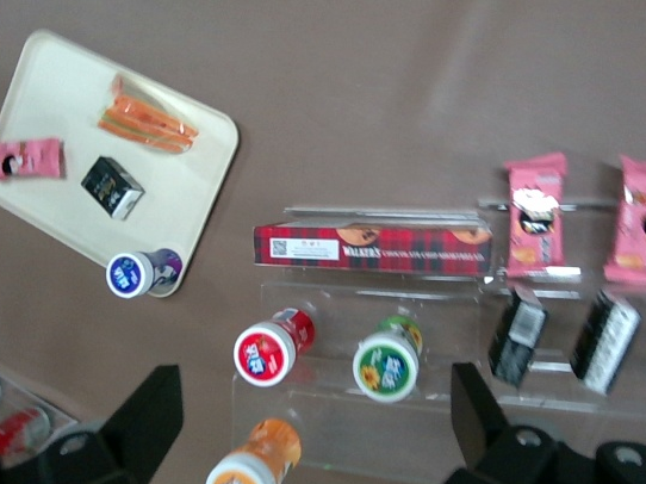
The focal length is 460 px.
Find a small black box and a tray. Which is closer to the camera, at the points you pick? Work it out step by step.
Small black box: pixel (520, 328), depth ≈ 38.5 cm
Tray: pixel (60, 93), depth ≈ 66.7 cm
Comparison: 38.5 < 66.7
Answer: small black box
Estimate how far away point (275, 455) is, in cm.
38.7
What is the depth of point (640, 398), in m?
0.492
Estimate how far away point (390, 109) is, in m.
0.554
